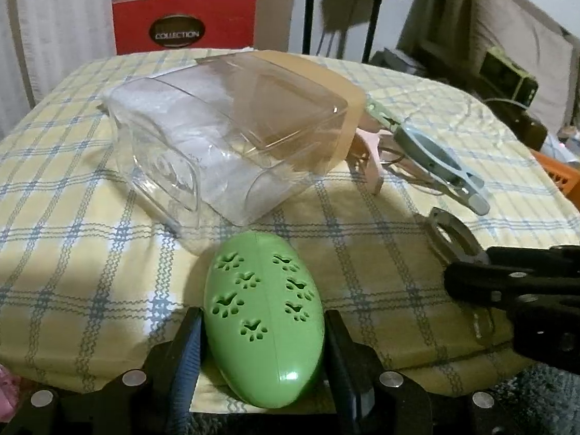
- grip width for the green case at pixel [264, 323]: 4.2cm
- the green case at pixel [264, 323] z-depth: 9.9cm
